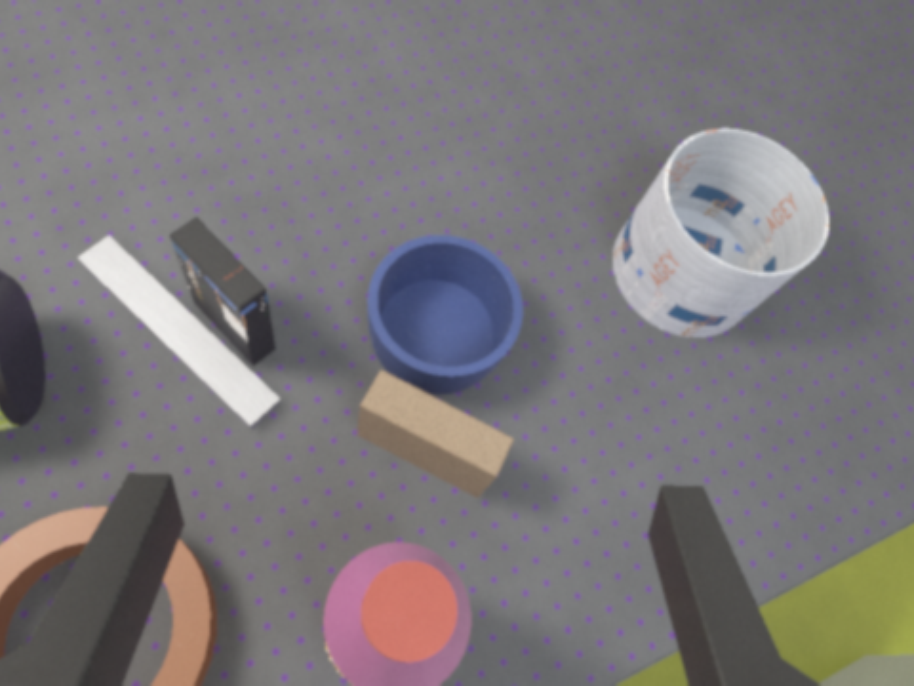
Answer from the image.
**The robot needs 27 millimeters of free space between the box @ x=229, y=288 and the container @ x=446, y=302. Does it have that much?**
Yes.

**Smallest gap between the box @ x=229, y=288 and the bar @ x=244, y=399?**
Around 4 millimeters.

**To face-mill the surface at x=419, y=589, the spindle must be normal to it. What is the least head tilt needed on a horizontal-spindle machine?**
Around 90 degrees.

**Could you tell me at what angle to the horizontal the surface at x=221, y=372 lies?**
Around 0 degrees.

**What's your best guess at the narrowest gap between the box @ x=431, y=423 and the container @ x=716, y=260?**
Around 132 millimeters.

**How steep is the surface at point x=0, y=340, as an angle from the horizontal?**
Around 89 degrees.

